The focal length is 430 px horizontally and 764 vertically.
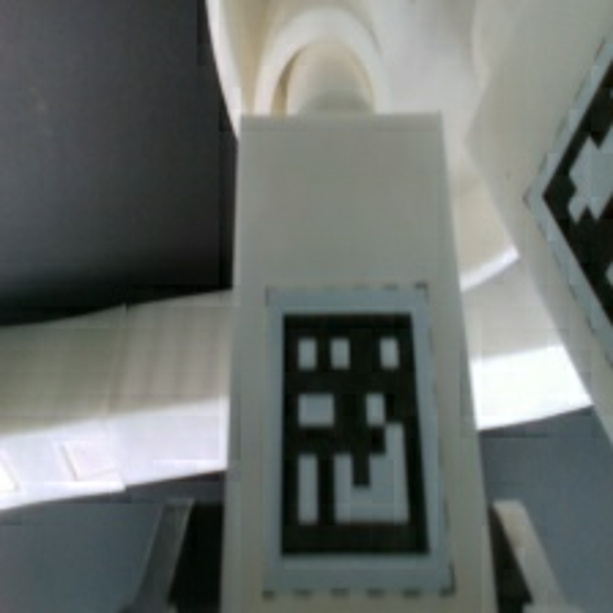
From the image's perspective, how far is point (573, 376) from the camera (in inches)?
5.59

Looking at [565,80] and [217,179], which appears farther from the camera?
[217,179]

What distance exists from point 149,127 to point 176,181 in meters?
0.01

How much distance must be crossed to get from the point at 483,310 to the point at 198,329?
9.7 cm

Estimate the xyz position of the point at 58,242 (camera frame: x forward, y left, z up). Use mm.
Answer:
(146, 85, 11)

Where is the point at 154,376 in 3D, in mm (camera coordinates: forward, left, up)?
(143, 52, -14)

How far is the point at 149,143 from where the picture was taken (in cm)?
13.4

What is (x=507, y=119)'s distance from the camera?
96 millimetres

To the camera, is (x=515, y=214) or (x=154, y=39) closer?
(x=515, y=214)

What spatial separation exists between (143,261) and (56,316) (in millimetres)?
37

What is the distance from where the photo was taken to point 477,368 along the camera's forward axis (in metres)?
0.14

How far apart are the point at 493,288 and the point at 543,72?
6.5 cm

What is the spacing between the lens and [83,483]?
0.483 feet

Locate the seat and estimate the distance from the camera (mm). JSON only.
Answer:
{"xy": [302, 56], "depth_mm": 94}

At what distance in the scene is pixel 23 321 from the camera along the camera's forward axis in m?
0.16

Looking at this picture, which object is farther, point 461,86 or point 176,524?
point 461,86

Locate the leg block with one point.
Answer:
(351, 329)

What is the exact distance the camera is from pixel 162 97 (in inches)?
5.07

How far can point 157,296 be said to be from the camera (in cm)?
15.7
